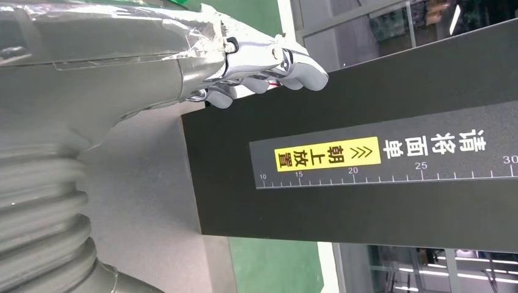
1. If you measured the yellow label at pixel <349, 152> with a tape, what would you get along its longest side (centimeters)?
9 cm.
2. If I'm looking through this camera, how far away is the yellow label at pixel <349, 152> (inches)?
9 in.
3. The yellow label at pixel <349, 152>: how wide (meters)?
0.02 m.
